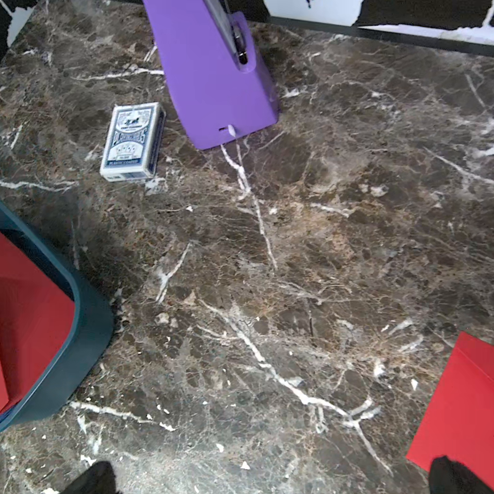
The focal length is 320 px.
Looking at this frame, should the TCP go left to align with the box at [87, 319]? yes
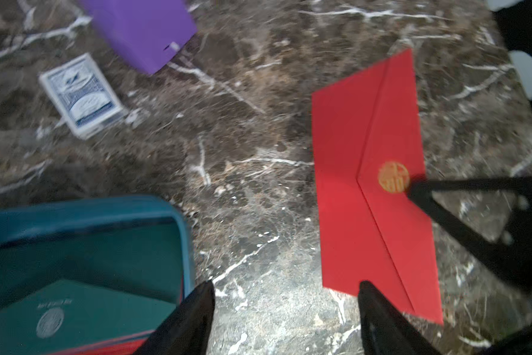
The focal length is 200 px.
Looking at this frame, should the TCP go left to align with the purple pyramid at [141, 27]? yes
